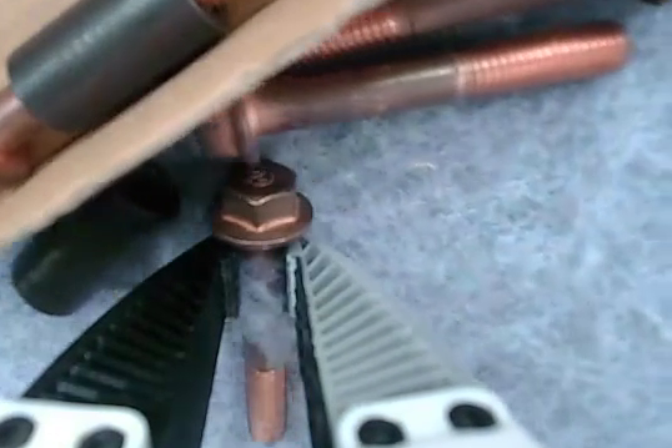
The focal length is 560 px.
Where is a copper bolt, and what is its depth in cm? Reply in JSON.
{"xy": [590, 50], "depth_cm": 10.1}
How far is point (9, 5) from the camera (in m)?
0.108
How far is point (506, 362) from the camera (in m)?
0.133
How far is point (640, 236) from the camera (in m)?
0.117
